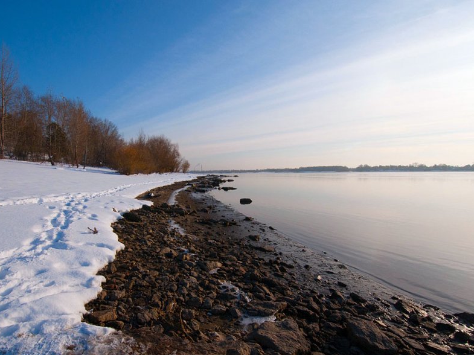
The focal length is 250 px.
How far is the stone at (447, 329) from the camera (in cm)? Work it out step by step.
Edge pixels: (435, 325), (456, 330)
Physical size ≈ 35.9 cm
Size in the image = √((456 − 435)² + (330 − 325)²) = 22 px
Distance = focal length × physical size ÷ size in the image = 250 × 35.9 ÷ 22 = 408.0 cm
